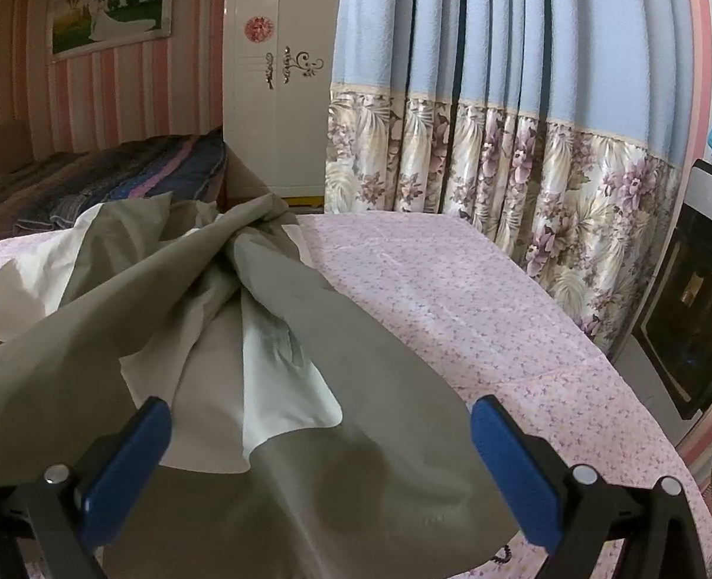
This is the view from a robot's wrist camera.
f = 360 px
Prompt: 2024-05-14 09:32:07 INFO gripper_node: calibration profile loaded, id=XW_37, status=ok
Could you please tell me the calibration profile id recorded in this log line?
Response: The calibration profile id is XW_37.

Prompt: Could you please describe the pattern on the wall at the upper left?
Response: Pink vertical stripes

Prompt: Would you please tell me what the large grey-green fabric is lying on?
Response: The grey-green fabric is lying on a surface covered with a pink floral cloth.

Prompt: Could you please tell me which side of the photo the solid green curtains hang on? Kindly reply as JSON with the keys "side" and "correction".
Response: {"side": "right", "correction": "The curtains are not solid green; they are light blue on top with a floral lower part."}

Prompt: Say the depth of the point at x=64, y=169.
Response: 185.3 cm

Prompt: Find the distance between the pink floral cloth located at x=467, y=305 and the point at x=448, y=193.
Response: 37.3 cm

